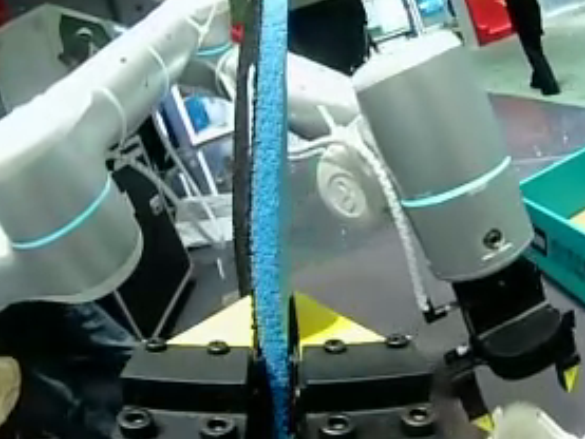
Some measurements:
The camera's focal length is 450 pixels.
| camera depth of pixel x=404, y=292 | 89.4 cm. |
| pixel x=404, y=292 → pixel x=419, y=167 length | 63.6 cm. |
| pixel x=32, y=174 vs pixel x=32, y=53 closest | Pixel x=32, y=174. |
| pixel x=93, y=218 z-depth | 37.5 cm. |
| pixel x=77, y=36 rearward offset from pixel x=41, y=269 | 435.9 cm. |
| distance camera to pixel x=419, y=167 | 30.3 cm. |
